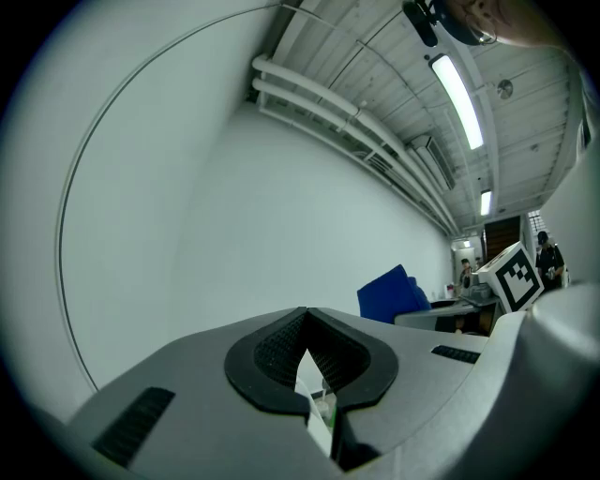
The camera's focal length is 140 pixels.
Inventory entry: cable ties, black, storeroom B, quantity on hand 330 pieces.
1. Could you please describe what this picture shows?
The picture is a fisheye view past a grey and black gripper into a white-walled indoor space, with pipes and lights overhead, a blue object, a black-and-white patterned marker, and people in the background.
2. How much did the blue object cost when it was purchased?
The purchase price of the blue object cannot be determined from the photo.
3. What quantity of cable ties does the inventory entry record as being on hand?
The entry records 330 pieces on hand.
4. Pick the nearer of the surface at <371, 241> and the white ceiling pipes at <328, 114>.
The white ceiling pipes at <328, 114>.
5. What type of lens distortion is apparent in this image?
Strong fisheye distortion with dark corners.
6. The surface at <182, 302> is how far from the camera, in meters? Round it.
0.67 metres.
